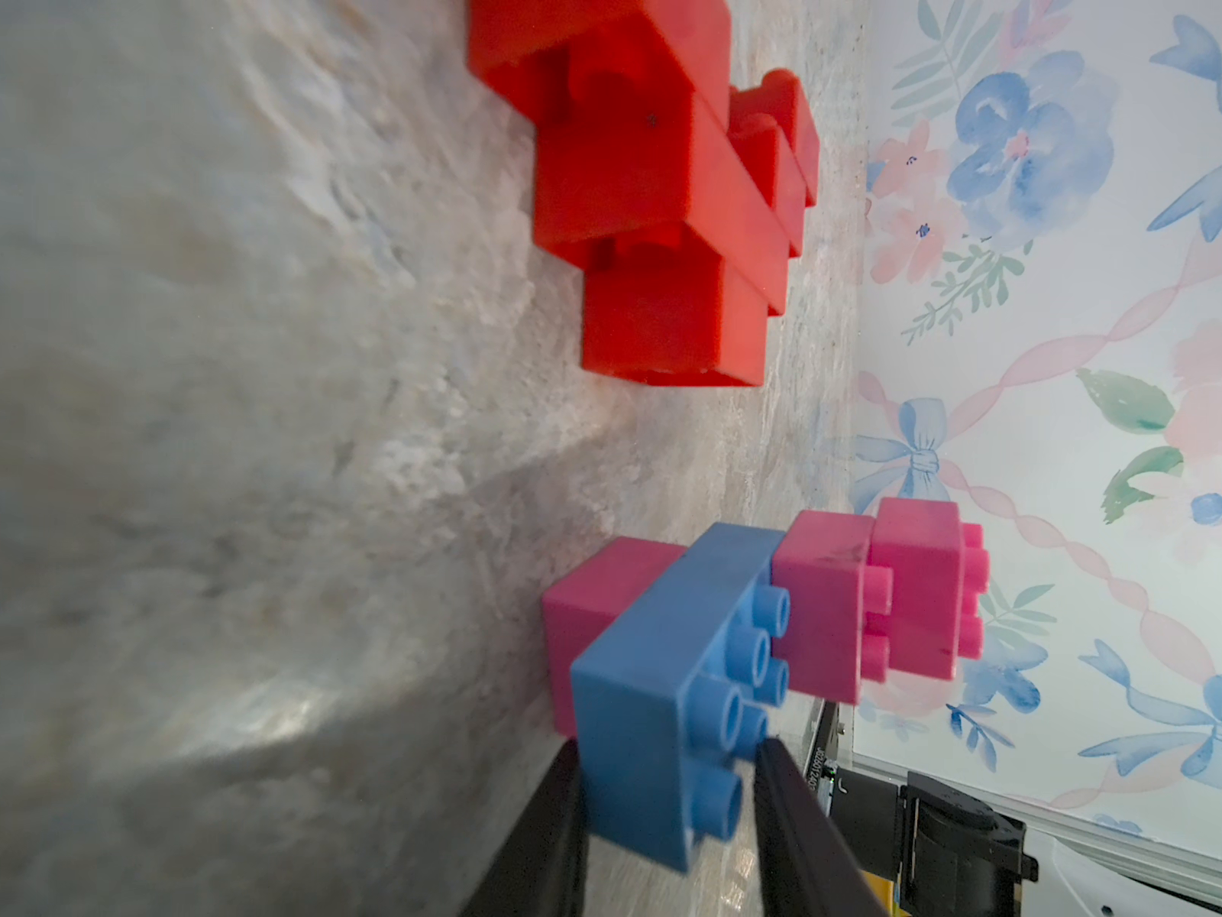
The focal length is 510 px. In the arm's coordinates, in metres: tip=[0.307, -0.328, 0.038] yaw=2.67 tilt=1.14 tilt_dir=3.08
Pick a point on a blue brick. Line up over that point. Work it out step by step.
Blue brick: pixel (670, 676)
Where the gripper would land: (572, 723)
Offset right in the picture ≈ -0.017 m (as if seen from straight overhead; perspective puts the point's pixel right of the landing spot)
Offset up in the picture ≈ 0.024 m
Picture right, in the arm's axes = (cos(yaw), sin(yaw)) = (cos(2.67), sin(2.67)) = (-0.891, 0.454)
Picture up, in the arm's axes = (-sin(yaw), cos(yaw)) = (-0.454, -0.891)
Move = offset right × picture right + offset up × picture up = -0.017 × (-0.891, 0.454) + 0.024 × (-0.454, -0.891) = (0.004, -0.029) m
Target = tip + move = (0.307, -0.328) + (0.004, -0.029) = (0.311, -0.357) m
Length of the move = √(0.004² + (-0.029)²) = 0.029 m
Lined up to begin with (within 0.02 m)? 0.029 ≥ 0.02, so no
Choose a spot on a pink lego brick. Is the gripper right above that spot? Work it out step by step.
Pink lego brick: pixel (925, 545)
Where the gripper would land: (572, 723)
Offset right in the picture ≈ 0.042 m
Offset up in the picture ≈ 0.033 m
Picture right, in the arm's axes = (cos(yaw), sin(yaw)) = (cos(2.67), sin(2.67)) = (-0.891, 0.454)
Picture up, in the arm's axes = (-sin(yaw), cos(yaw)) = (-0.454, -0.891)
Move = offset right × picture right + offset up × picture up = 0.042 × (-0.891, 0.454) + 0.033 × (-0.454, -0.891) = (-0.052, -0.010) m
Target = tip + move = (0.307, -0.328) + (-0.052, -0.010) = (0.255, -0.338) m
Length of the move = √((-0.052)² + (-0.010)²) = 0.053 m
Lined up (within 0.02 m)? 0.053 ≥ 0.02, so no
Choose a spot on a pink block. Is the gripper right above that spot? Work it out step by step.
Pink block: pixel (833, 644)
Where the gripper would land: (572, 723)
Offset right in the picture ≈ 0.029 m
Offset up in the picture ≈ 0.014 m
Picture right, in the arm's axes = (cos(yaw), sin(yaw)) = (cos(2.67), sin(2.67)) = (-0.891, 0.454)
Picture up, in the arm's axes = (-sin(yaw), cos(yaw)) = (-0.454, -0.891)
Move = offset right × picture right + offset up × picture up = 0.029 × (-0.891, 0.454) + 0.014 × (-0.454, -0.891) = (-0.032, 0.001) m
Target = tip + move = (0.307, -0.328) + (-0.032, 0.001) = (0.275, -0.327) m
Length of the move = √((-0.032)² + 0.001²) = 0.032 m
Lined up (within 0.02 m)? 0.032 ≥ 0.02, so no
